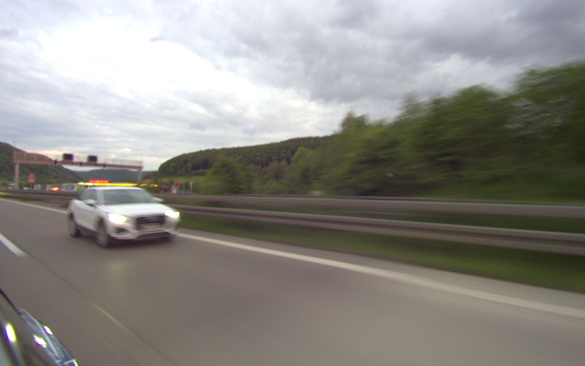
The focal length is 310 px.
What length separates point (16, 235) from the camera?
8929 mm

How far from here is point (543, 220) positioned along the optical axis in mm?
5379

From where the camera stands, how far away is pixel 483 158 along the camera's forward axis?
109 feet

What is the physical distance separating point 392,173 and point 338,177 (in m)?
8.36

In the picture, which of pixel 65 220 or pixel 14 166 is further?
pixel 14 166

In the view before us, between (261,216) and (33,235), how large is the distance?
6822mm

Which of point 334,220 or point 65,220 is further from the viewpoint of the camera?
point 65,220

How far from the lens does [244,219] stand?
423 inches

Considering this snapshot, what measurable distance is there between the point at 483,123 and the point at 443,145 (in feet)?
16.7

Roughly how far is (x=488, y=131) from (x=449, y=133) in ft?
16.0

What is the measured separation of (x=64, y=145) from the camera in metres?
52.2

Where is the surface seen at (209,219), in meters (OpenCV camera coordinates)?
(-3.19, 1.38, 11.75)

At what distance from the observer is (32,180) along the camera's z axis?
46.2 metres

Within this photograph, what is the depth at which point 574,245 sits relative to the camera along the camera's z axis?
15.4ft

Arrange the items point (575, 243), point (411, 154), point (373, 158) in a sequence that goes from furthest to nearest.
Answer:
1. point (373, 158)
2. point (411, 154)
3. point (575, 243)

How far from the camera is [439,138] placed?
128 ft

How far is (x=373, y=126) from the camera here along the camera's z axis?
4627 centimetres

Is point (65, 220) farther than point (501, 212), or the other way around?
point (65, 220)

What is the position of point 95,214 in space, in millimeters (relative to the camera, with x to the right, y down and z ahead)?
(-6780, 1061, 10418)

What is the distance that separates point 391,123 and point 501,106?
13850 millimetres

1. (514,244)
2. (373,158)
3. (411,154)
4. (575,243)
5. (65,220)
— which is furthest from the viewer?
(373,158)

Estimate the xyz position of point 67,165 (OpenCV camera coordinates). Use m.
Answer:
(-39.44, -2.95, 53.02)

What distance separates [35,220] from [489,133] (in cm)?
3875
